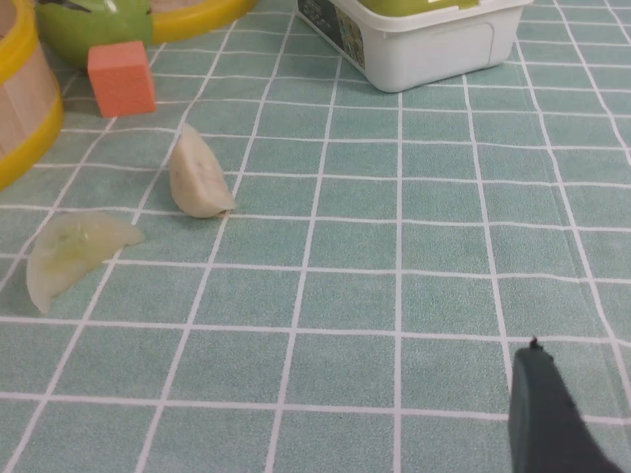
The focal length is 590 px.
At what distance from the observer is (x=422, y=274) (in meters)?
0.30

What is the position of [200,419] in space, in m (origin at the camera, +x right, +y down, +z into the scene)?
(-0.045, 0.073, 0.242)

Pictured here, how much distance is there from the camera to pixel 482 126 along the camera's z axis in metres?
0.40

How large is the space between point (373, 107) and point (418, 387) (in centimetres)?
23.3

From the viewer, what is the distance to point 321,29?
0.49 metres

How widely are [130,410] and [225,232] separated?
11.1 cm

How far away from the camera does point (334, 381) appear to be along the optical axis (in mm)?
252

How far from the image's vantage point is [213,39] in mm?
510

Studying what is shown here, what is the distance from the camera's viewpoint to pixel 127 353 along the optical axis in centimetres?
26.9

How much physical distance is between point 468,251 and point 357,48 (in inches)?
7.89

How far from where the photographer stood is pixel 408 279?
294 mm

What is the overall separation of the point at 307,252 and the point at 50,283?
122mm

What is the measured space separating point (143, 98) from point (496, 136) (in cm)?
23.7

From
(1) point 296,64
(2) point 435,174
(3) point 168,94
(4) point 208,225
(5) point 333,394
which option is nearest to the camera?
(5) point 333,394

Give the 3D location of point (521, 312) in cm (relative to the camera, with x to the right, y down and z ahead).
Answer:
(9.7, 3.6, 27.4)

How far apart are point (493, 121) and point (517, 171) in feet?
0.19

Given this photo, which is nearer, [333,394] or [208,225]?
[333,394]

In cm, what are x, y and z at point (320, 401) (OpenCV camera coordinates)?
(0.2, 6.8, 24.5)

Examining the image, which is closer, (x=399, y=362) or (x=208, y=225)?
(x=399, y=362)

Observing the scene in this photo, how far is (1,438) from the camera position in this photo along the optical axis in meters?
0.24

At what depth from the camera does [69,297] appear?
0.30 metres

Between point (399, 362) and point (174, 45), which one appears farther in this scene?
point (174, 45)

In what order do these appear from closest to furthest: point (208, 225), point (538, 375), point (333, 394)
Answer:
point (538, 375) < point (333, 394) < point (208, 225)
